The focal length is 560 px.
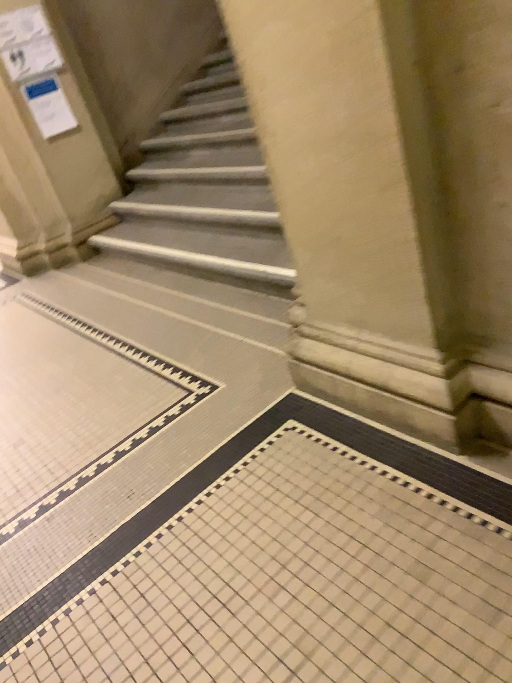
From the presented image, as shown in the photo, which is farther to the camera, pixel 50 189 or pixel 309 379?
pixel 50 189

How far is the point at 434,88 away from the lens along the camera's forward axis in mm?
1332

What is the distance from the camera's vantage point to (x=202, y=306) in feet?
10.2

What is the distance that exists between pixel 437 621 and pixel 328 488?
51cm

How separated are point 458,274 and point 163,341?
168 cm

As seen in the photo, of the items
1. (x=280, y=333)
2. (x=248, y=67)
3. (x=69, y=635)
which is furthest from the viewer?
(x=280, y=333)

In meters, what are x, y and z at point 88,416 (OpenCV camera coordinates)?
(-0.72, 0.35, 2.44)

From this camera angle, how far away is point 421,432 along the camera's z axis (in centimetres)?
173

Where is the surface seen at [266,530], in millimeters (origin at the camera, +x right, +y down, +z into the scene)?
(34, 559, 1603)

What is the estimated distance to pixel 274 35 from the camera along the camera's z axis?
149 cm

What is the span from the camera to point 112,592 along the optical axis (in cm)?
157

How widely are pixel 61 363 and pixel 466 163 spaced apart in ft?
7.59

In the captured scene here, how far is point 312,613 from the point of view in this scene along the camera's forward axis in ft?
4.41

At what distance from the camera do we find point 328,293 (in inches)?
74.4

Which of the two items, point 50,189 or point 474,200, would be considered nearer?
point 474,200

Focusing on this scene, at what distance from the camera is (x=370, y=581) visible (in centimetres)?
137

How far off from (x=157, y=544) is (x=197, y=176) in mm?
3210

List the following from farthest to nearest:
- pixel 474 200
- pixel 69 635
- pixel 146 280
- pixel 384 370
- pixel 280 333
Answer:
pixel 146 280 → pixel 280 333 → pixel 384 370 → pixel 69 635 → pixel 474 200

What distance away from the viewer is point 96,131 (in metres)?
4.62

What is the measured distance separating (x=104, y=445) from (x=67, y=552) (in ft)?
1.69

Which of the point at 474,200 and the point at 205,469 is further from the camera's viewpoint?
the point at 205,469

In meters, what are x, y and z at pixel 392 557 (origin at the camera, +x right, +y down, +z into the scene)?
(0.34, 0.56, 1.41)

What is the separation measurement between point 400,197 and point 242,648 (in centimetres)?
117
